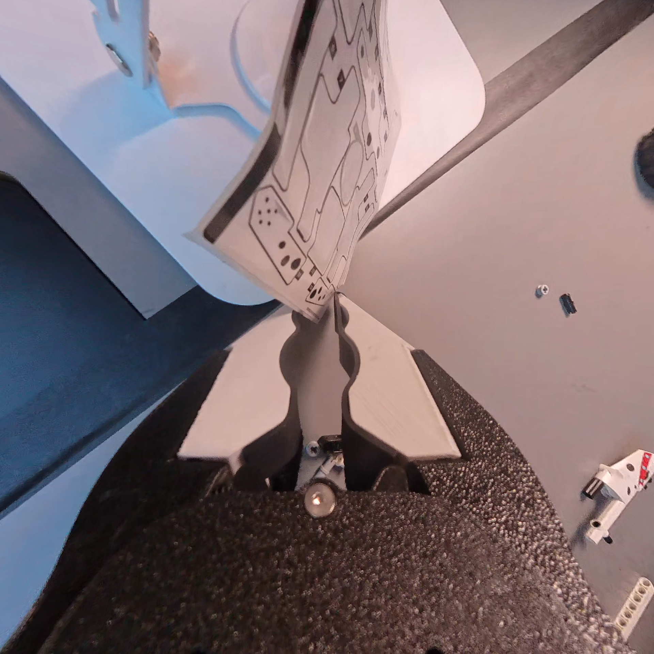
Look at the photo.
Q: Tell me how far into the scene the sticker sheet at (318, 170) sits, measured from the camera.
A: approximately 0.083 meters
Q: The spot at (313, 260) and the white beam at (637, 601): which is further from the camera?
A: the white beam at (637, 601)
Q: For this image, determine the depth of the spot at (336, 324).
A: approximately 0.137 meters
